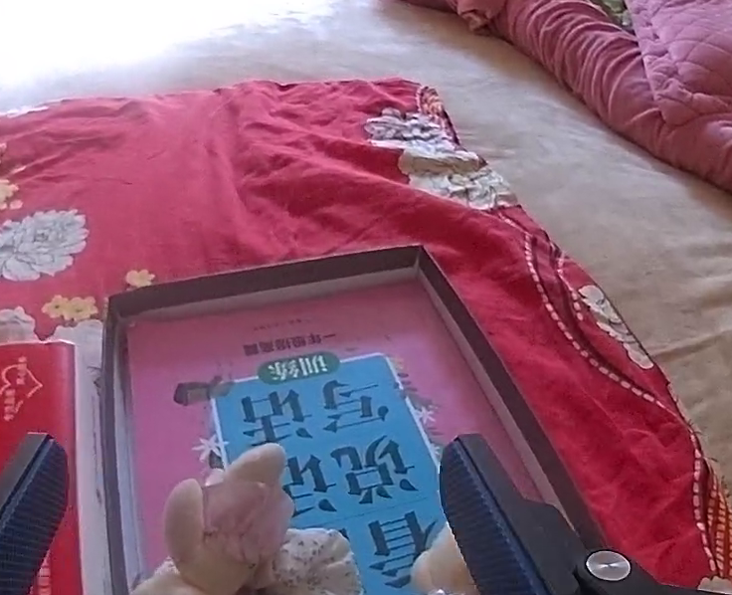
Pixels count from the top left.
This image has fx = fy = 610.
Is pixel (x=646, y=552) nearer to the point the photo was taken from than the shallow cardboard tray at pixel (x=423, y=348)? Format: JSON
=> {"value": true}
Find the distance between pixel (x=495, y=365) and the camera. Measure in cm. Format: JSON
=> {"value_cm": 36}
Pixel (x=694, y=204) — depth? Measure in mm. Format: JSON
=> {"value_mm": 577}
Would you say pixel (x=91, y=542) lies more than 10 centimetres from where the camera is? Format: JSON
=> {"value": true}
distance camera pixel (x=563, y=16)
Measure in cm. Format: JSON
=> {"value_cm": 80}
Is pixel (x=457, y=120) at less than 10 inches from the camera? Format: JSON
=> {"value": false}
